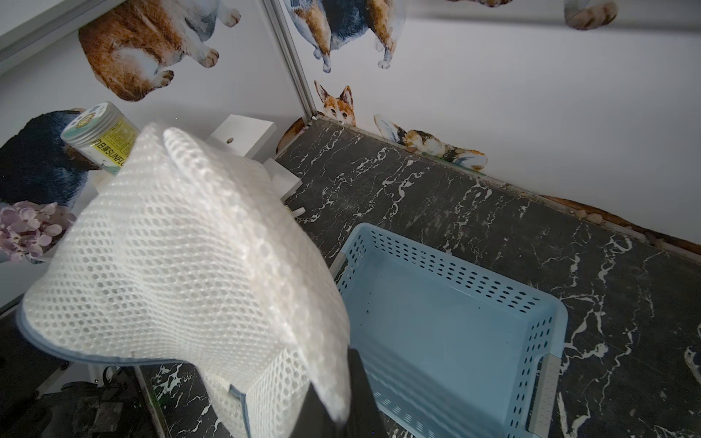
Q1. What's the range from the camera to pixel (x=122, y=92)? Answer in centimeters.
A1. 48.4 centimetres

Q2. Say the depth of pixel (x=337, y=111). Answer in centimeters.
A2. 75.4 centimetres

Q3. Estimate depth: pixel (x=100, y=65). Answer in centimeters.
A3. 44.9 centimetres

Q4. Camera distance of pixel (x=283, y=62)? Answer in centimeters.
A4. 69.2 centimetres

Q5. between pixel (x=489, y=94) and pixel (x=394, y=162) which is further from camera
A5. Pixel (x=394, y=162)

Q6. What depth would a depth sensor at the camera report for pixel (x=440, y=408)? Answer in centimeters.
A6. 34.2 centimetres

